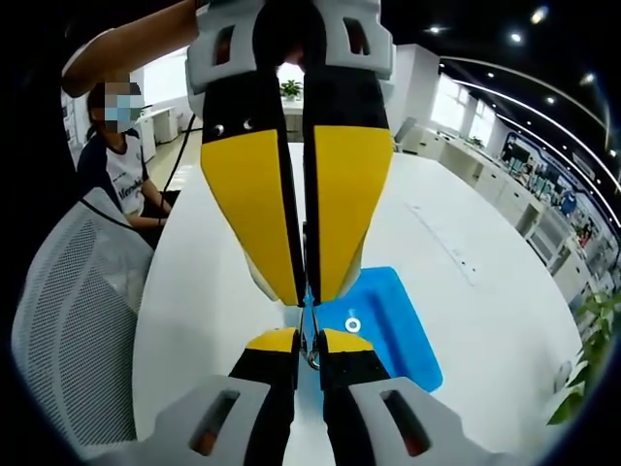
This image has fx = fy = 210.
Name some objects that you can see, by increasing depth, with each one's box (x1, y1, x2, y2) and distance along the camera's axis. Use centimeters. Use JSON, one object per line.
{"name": "metal ring", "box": [344, 317, 361, 333], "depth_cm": 24.0}
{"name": "blue plastic tray", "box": [316, 267, 442, 392], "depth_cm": 26.7}
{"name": "green potted plant", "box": [280, 80, 302, 101], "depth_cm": 250.2}
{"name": "white cabinet", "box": [416, 131, 446, 160], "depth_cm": 263.9}
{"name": "white cabinet", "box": [151, 108, 179, 143], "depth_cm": 266.7}

